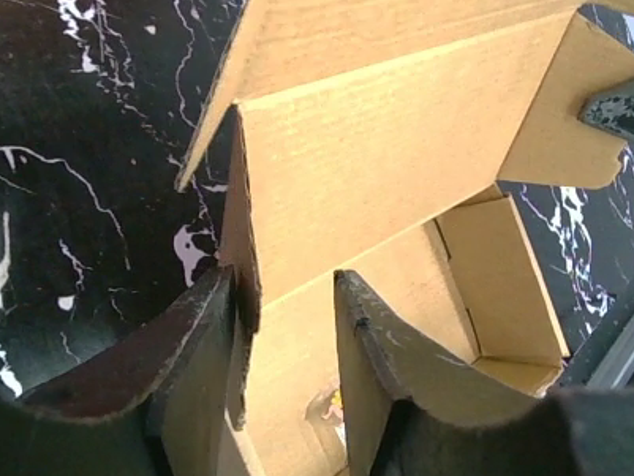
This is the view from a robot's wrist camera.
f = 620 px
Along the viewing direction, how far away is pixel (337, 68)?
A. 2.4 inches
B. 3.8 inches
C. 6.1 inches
C. 6.1 inches
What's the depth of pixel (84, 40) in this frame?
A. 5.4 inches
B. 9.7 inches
B. 9.7 inches
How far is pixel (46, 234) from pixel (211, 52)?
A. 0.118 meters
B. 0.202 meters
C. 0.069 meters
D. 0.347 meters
A. 0.118 meters
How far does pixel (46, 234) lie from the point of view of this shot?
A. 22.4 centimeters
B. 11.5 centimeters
A. 22.4 centimeters
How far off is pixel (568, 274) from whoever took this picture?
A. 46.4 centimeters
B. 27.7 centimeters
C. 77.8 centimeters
A. 46.4 centimeters
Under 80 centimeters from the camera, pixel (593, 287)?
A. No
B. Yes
B. Yes
